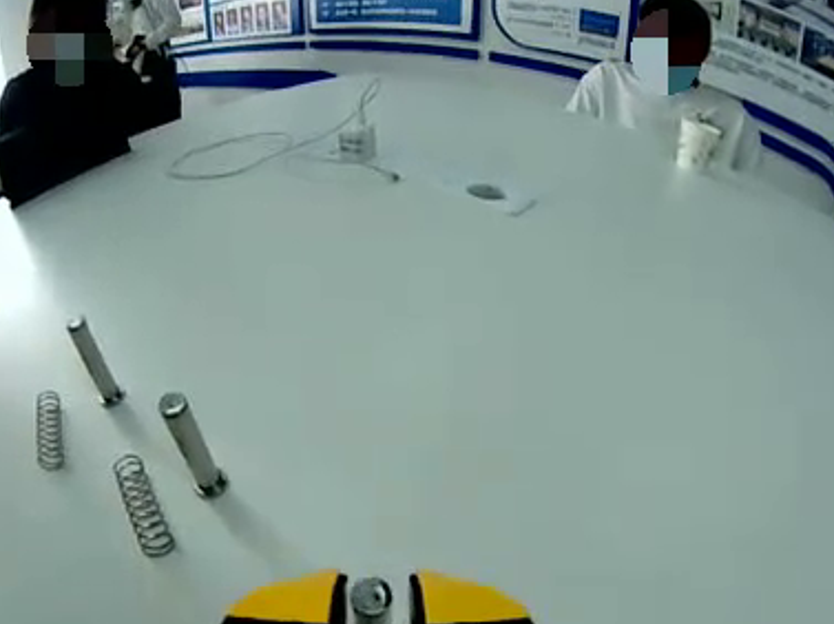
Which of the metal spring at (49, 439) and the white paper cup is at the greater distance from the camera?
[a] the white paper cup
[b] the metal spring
a
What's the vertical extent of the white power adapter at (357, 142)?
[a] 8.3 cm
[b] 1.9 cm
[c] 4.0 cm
c
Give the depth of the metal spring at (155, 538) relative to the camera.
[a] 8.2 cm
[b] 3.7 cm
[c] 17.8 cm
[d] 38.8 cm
c
